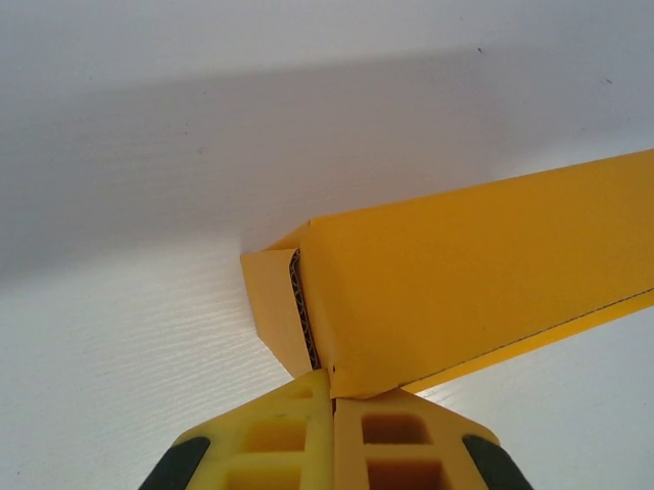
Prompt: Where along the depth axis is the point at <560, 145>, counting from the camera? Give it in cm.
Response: Roughly 24.5 cm from the viewpoint.

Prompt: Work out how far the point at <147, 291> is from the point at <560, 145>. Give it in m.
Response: Estimated: 0.247 m.

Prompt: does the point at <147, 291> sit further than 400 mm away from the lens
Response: No

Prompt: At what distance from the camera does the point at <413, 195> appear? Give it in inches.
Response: I'd estimate 8.3 in.

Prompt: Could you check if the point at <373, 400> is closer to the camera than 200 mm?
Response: Yes

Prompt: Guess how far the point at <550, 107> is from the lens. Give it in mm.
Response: 242 mm, roughly.

